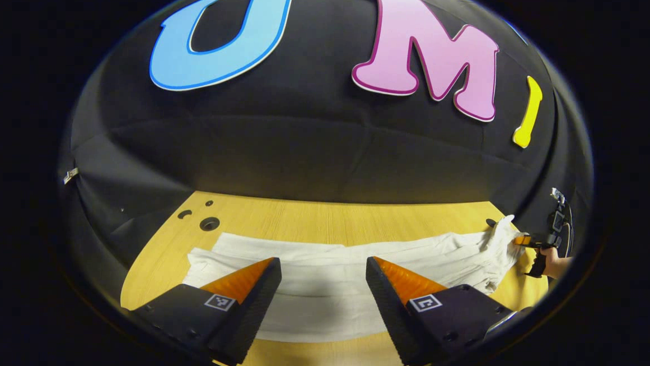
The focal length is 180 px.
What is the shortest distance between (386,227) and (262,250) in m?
0.28

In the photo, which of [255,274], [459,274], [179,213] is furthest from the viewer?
[179,213]

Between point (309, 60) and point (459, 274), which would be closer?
point (309, 60)

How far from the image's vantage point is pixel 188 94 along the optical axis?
0.22m

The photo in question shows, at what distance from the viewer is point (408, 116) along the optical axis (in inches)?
10.76

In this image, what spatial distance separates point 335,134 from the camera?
30.7 centimetres

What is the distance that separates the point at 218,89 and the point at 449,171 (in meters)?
0.53

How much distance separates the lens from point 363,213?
44.8 centimetres

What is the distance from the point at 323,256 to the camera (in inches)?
12.23

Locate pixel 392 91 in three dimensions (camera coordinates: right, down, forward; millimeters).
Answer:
(108, -166, 240)

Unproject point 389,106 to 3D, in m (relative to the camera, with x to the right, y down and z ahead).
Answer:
(0.109, -0.145, 0.262)

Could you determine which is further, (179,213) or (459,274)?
(179,213)

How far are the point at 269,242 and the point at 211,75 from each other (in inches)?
14.76

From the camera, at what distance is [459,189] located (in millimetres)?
422

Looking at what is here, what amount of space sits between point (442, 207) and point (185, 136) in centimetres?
72.3

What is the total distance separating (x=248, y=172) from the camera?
15.17 inches

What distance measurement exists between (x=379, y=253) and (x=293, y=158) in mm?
276

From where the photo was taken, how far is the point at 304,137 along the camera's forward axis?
1.024 feet

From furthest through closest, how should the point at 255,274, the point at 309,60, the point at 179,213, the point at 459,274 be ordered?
the point at 179,213
the point at 459,274
the point at 309,60
the point at 255,274

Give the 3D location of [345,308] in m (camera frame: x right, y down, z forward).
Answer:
(0.031, 0.218, 0.210)

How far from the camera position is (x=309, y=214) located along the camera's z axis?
1.431ft

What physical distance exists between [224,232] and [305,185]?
0.758 feet
